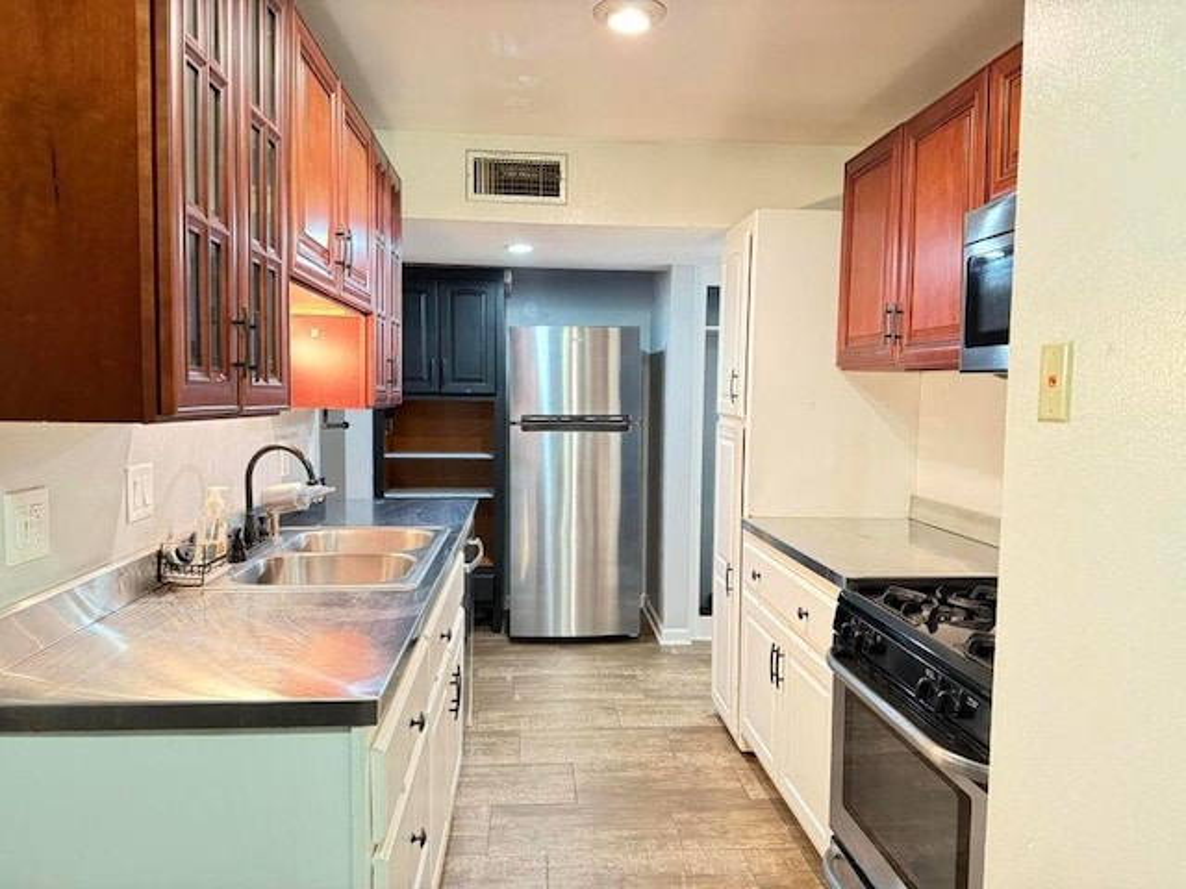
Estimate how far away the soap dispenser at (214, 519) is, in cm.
184.5
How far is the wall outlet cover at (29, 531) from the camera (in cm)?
130.0
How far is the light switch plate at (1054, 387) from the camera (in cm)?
98.3
